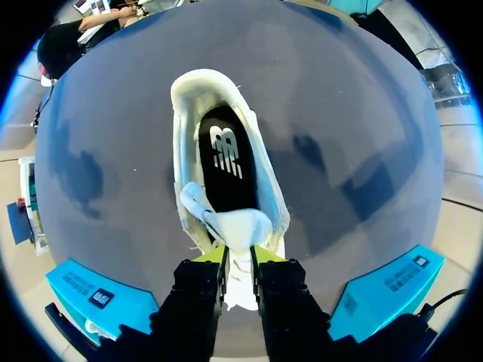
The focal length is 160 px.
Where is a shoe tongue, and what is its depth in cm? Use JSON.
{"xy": [245, 228], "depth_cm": 10.8}
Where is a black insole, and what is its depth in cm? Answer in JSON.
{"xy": [223, 143], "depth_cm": 16.4}
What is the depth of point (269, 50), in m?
0.19
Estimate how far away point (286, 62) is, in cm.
19.0
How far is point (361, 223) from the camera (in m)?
0.22
